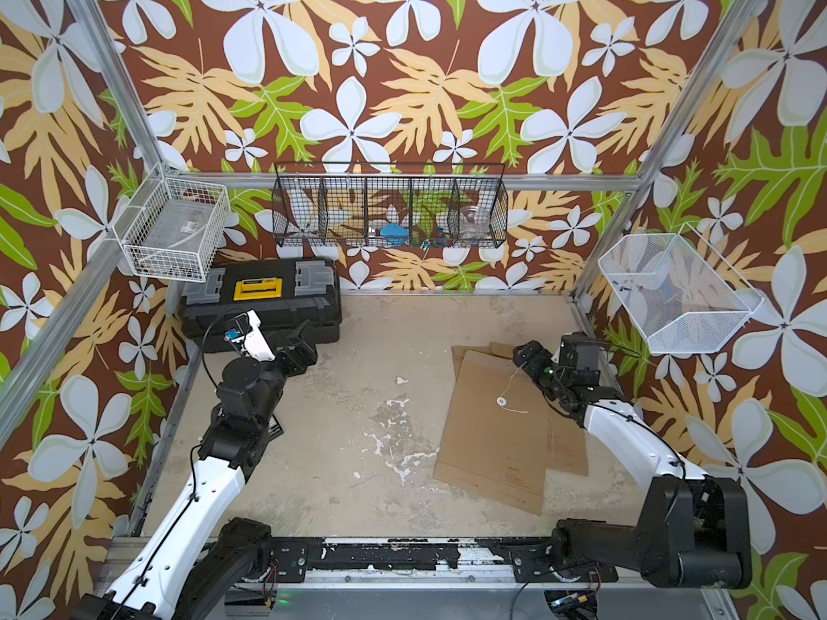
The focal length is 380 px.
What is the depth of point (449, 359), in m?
1.072
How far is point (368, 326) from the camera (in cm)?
114.8
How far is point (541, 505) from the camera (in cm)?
83.0
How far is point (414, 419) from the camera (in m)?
0.953
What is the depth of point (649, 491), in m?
0.449
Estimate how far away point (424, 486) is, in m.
0.852
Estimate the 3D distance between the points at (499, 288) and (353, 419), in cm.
66.9
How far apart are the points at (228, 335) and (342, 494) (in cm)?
46.0
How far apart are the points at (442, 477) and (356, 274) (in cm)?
66.5
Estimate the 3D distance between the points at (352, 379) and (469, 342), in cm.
35.7
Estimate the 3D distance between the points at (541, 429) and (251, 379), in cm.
72.0
